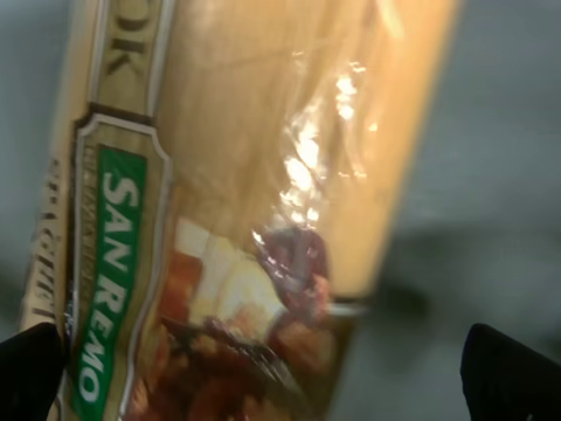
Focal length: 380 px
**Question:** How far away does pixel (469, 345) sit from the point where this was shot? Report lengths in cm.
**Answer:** about 8.7 centimeters

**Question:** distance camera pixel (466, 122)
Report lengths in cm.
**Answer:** about 10.2 centimeters

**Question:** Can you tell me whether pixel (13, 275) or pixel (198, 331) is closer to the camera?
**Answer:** pixel (198, 331)

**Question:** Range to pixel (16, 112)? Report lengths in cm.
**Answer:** about 10.5 centimeters

